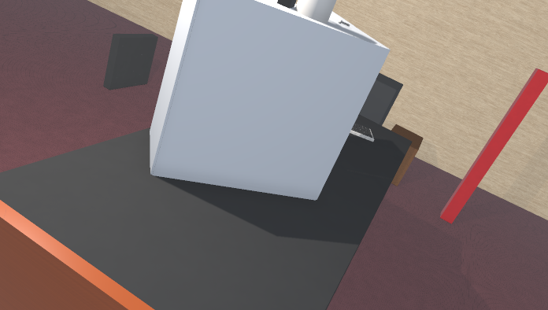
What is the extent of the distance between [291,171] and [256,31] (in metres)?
0.395

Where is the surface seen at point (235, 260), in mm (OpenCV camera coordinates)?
(-81, 220, 857)

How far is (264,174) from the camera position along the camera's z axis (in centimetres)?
110.2

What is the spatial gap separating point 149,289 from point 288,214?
448mm

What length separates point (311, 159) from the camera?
1.116 meters

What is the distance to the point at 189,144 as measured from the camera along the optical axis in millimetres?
1001

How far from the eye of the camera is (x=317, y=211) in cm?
114.8

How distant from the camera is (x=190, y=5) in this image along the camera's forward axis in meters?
0.915

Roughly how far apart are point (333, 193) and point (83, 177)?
701 millimetres

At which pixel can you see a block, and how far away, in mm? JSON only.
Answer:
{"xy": [286, 0], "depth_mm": 961}

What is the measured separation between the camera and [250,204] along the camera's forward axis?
41.78 inches

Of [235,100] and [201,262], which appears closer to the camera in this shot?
[201,262]

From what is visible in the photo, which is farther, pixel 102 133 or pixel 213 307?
pixel 102 133

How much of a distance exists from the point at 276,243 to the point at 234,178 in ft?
0.733

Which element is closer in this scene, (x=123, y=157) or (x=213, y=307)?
(x=213, y=307)

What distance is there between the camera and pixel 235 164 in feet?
3.488

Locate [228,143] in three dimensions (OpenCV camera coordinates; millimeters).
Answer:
(-112, -28, 1027)

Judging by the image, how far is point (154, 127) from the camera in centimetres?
111.3
